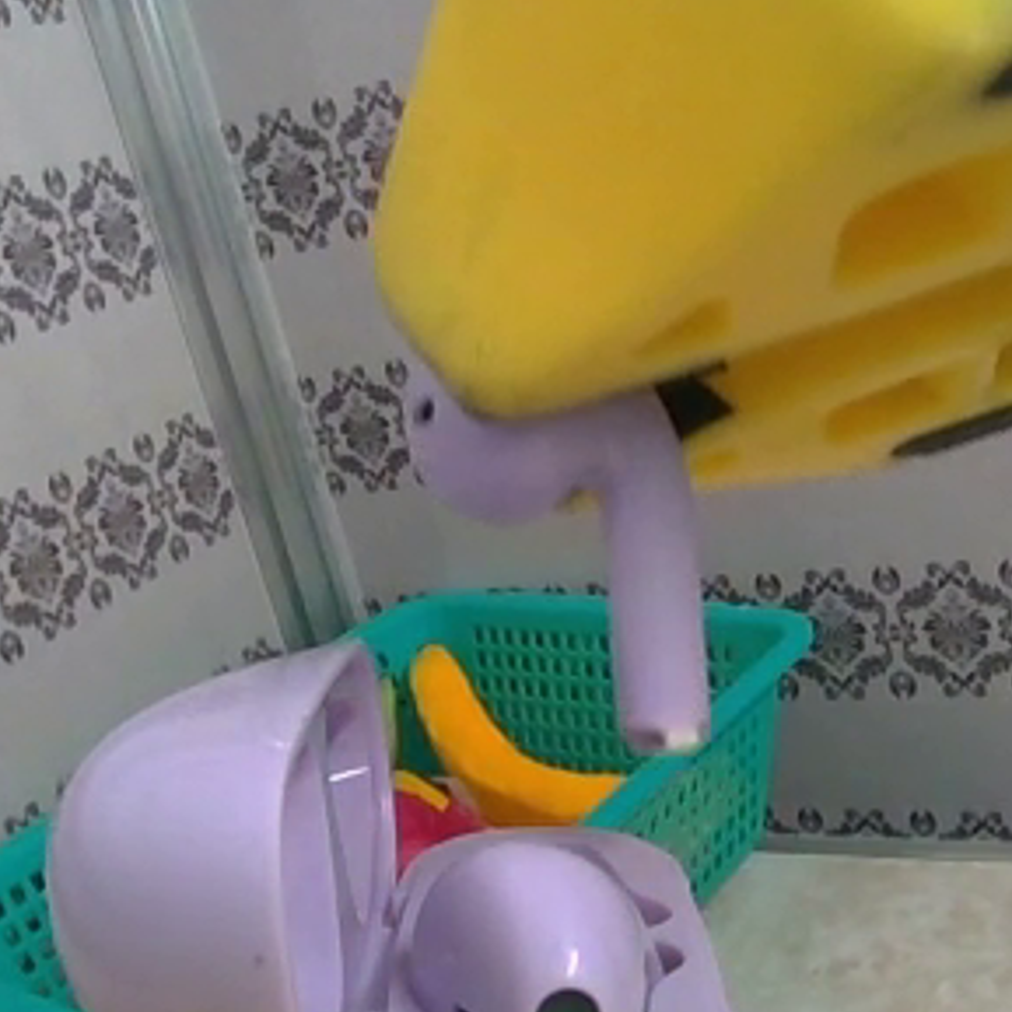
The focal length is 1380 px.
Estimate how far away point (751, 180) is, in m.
0.07
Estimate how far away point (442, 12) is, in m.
0.08
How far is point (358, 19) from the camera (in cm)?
65.1
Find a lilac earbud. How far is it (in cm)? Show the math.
Pixel: (537, 968)
Endpoints: (414, 921), (646, 998)
Span in the image = sqrt((646 - 414)^2 + (998 - 921)^2) = 244 px
True span: about 1.3 cm
Distance = focal length * true span / span in the image = 1380 * 1.3 / 244 = 7.4 cm
